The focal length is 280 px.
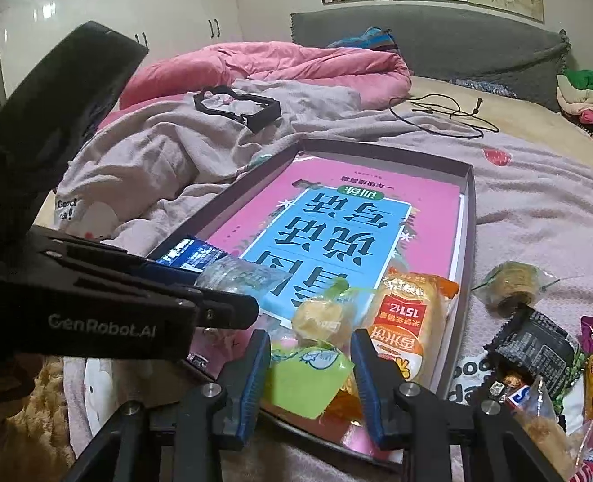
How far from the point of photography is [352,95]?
0.576 m

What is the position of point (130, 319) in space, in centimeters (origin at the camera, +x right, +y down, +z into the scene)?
(-4.6, 2.0, 6.4)

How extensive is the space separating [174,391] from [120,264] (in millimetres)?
82

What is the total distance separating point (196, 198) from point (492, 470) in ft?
1.147

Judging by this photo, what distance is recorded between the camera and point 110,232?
32.7 cm

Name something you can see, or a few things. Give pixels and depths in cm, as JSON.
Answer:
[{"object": "green snack packet", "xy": [311, 374], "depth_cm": 9.7}]

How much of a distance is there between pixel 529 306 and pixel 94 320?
0.730ft

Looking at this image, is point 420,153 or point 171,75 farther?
point 171,75

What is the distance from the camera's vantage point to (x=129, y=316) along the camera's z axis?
6.4 cm

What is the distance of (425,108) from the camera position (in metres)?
0.671

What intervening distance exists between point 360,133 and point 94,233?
0.428 m

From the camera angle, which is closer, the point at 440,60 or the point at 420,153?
the point at 420,153

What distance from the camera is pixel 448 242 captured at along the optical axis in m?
0.208

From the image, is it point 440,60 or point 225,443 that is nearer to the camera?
point 225,443

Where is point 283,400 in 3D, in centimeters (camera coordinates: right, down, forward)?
(-0.6, 5.9, 9.0)

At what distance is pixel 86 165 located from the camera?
0.293m

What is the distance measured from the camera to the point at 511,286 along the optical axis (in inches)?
5.39

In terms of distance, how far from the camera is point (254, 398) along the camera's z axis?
0.248ft
